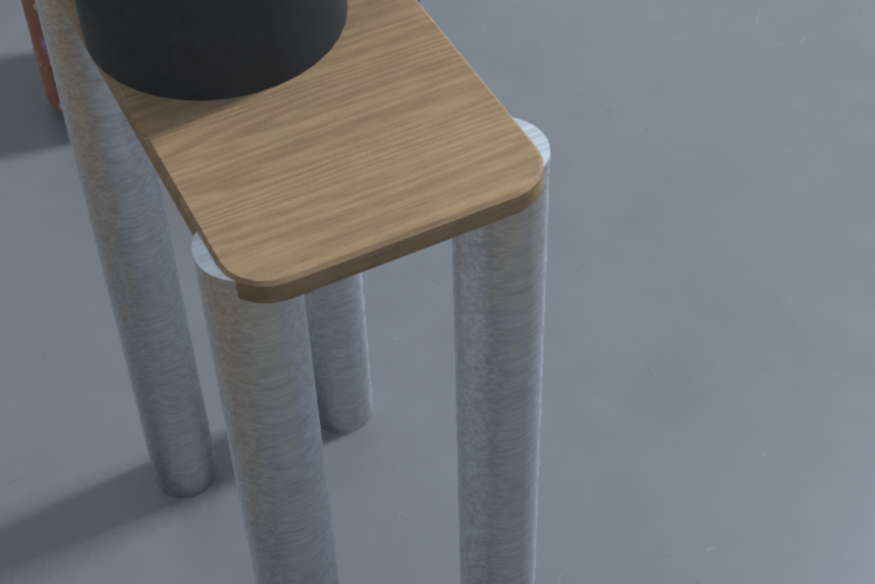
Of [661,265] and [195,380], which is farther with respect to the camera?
[661,265]

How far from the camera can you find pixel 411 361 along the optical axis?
0.73m

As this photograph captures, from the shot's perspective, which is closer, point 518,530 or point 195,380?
point 518,530

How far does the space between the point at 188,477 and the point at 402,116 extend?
28.0 centimetres

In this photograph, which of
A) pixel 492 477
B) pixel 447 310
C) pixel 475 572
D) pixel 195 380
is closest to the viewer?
pixel 492 477

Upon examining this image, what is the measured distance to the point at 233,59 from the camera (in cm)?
43.9

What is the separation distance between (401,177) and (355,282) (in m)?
0.22

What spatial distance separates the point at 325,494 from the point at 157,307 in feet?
0.47

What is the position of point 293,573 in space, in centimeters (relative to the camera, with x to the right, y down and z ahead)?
(-4.4, 8.5, 49.8)

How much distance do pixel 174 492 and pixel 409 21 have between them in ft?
0.94

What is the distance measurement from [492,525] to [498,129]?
15.5 cm

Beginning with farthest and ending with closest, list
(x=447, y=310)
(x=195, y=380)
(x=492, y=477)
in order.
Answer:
(x=447, y=310)
(x=195, y=380)
(x=492, y=477)

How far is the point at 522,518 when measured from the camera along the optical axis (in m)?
0.54

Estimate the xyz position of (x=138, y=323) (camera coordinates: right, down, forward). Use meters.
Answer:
(-0.110, 0.012, 0.605)

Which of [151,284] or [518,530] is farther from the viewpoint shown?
[151,284]

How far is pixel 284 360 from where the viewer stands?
1.408ft

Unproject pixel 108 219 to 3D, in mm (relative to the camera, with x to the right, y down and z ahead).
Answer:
(-113, -25, 566)

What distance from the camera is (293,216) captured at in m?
0.42

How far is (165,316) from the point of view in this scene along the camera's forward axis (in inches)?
23.88

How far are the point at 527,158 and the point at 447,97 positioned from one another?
0.106 feet

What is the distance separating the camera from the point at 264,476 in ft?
1.52

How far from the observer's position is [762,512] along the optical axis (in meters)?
0.67

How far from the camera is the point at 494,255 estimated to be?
44.3 cm
